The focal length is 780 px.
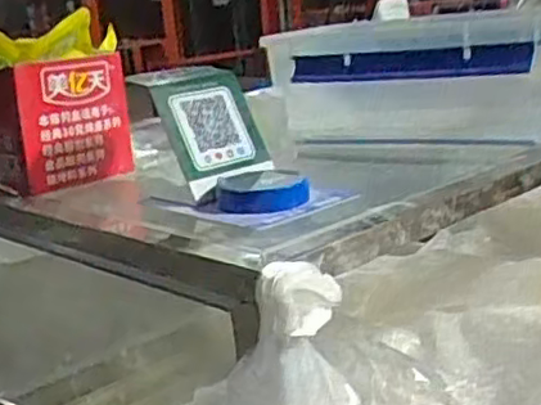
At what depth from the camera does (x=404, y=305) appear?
47.11 inches

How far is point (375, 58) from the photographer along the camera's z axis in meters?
0.762

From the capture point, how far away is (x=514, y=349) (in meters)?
1.114

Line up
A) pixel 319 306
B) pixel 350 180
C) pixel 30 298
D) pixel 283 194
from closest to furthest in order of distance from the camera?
pixel 319 306 → pixel 283 194 → pixel 350 180 → pixel 30 298

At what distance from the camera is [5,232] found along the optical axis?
77.1cm

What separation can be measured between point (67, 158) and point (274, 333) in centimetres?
40.8

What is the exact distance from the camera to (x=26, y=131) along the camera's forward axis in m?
0.784

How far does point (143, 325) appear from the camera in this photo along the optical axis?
1271mm

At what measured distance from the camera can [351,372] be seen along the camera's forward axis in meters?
0.764

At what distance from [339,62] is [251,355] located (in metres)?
0.395

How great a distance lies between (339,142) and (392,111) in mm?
92

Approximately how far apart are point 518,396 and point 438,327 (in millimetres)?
159

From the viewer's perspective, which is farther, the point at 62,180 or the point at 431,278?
the point at 431,278

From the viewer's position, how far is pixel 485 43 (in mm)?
719

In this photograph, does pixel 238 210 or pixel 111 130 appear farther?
pixel 111 130

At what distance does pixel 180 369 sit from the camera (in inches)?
51.77

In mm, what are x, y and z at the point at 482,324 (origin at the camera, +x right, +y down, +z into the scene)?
(312, 180, 1159)

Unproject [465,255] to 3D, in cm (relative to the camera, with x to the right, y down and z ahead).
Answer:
(30.7, 8.3, 123.9)

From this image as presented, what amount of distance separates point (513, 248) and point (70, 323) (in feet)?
2.413

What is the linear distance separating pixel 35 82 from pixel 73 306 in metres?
0.546

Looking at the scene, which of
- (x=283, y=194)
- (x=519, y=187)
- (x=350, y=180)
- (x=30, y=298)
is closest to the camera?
(x=283, y=194)

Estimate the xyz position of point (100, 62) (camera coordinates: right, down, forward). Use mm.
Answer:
(-176, -145, 813)

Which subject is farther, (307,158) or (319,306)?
(307,158)
